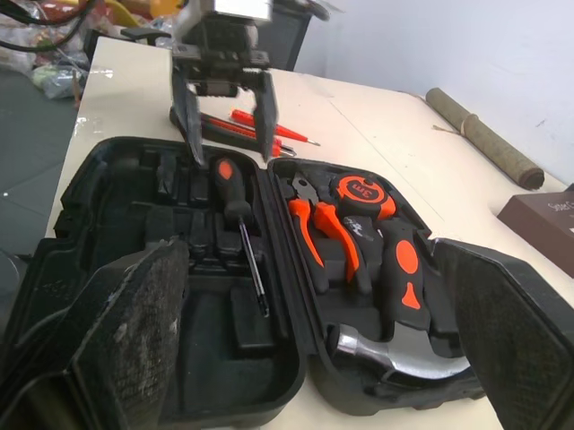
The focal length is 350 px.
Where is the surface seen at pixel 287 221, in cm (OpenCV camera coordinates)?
(0.0, 0.5, 27.7)

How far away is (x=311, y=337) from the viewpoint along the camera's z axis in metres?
0.199

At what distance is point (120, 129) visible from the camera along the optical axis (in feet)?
1.196

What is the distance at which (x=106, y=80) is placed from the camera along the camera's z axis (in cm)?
45.8

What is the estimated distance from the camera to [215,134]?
402 millimetres

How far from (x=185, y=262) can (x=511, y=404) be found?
0.264 ft

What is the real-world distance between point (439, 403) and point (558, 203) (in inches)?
15.16

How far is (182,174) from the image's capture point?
11.93 inches

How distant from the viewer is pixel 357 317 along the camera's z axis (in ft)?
0.743

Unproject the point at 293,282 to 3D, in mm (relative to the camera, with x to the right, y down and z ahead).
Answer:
(4, 44, 231)

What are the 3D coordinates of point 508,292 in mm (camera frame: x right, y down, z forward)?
(43, 15, 68)

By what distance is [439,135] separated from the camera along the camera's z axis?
0.650 meters

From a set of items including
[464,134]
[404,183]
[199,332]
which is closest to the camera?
[199,332]

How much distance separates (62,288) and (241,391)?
0.359ft

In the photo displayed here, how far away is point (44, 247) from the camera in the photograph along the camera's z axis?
0.198 m

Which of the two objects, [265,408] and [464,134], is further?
[464,134]

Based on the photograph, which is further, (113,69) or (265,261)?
(113,69)

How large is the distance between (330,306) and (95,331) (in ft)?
0.613

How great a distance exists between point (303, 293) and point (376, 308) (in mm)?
54

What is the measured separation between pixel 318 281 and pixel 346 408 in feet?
0.257

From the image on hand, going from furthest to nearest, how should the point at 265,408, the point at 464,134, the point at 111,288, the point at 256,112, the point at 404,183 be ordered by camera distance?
the point at 464,134 > the point at 404,183 > the point at 256,112 > the point at 265,408 > the point at 111,288

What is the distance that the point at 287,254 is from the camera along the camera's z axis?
24.9 centimetres

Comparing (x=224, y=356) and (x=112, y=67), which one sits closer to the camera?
(x=224, y=356)
